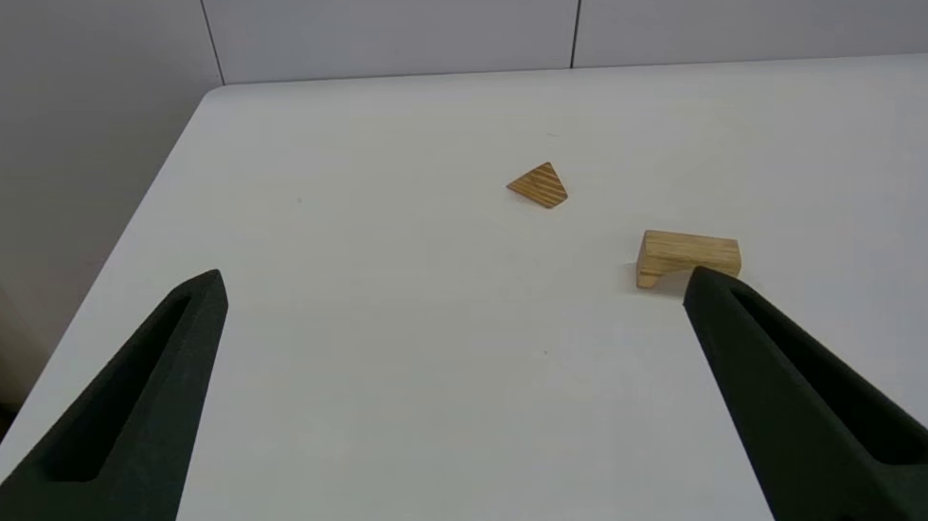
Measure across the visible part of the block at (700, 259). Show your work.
Physical span ≈ 6.3 cm
Endpoints: (638, 259), (740, 259)
Apparent span = 740 - 638 = 102 px
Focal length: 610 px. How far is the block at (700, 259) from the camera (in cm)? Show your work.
Distance from the camera = focal length × physical span / apparent span = 610 × 6.3 / 102 = 37.7 cm
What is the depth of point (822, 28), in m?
0.67
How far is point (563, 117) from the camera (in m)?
0.61
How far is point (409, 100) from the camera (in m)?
0.66
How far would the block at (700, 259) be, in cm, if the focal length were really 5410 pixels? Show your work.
Distance from the camera = focal length × physical span / apparent span = 5410 × 6.3 / 102 = 334.1 cm
